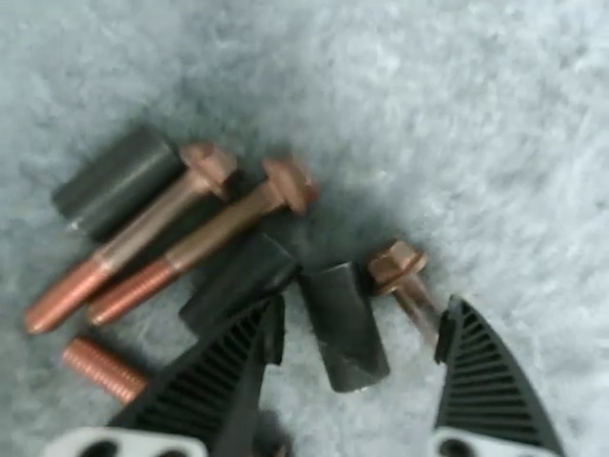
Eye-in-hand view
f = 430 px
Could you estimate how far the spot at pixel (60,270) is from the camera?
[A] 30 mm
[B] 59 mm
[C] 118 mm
[C]
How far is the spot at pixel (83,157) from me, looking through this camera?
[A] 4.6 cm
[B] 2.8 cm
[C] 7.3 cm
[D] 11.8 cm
[D]
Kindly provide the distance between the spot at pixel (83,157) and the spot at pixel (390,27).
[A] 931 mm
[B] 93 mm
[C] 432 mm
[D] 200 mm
[B]
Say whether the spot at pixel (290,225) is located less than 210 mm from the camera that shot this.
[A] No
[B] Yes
[B]
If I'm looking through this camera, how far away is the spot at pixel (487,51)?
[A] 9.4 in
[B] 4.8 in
[B]
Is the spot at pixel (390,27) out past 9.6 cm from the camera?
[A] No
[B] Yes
[B]
